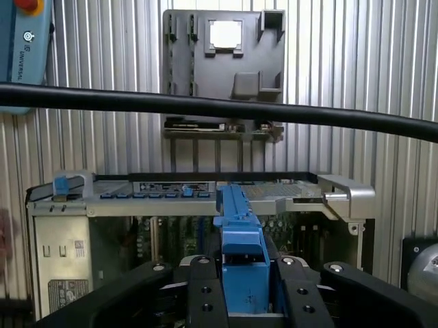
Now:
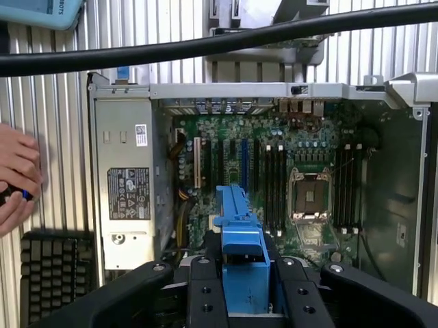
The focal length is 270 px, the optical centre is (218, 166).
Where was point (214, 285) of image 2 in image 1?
on the gripper
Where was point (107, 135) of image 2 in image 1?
[46, 249]
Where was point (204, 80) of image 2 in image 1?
[163, 161]
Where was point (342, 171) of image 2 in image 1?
[299, 249]
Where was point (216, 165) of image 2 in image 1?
[174, 243]
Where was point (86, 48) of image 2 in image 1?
[47, 127]
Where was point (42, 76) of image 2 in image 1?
[5, 154]
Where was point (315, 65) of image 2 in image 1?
[273, 143]
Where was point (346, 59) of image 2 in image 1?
[305, 136]
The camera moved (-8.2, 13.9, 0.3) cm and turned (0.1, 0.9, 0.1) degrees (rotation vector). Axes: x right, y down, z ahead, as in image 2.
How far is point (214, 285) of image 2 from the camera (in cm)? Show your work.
Match in image 1: it moves with the camera, so can't triangulate
Depth by eye: about 8.9 cm
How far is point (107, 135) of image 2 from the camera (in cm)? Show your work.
Match in image 1: (46, 249)
Lens distortion: small
Without the rotation = (46, 249) rotated by (-0.1, -0.9, -0.1) degrees = (40, 251)
Shift in y = 251 - 135 = 116 px
Pixels from centre = 251 - 166 = 85 px
Depth = (focal length * move down - pixels from centre * move ahead) / shift = (270 * 13.9 - 85 * 0.3) / 116 = (3753 - 25.5) / 116 = 3727.5 / 116 = 32.1 cm
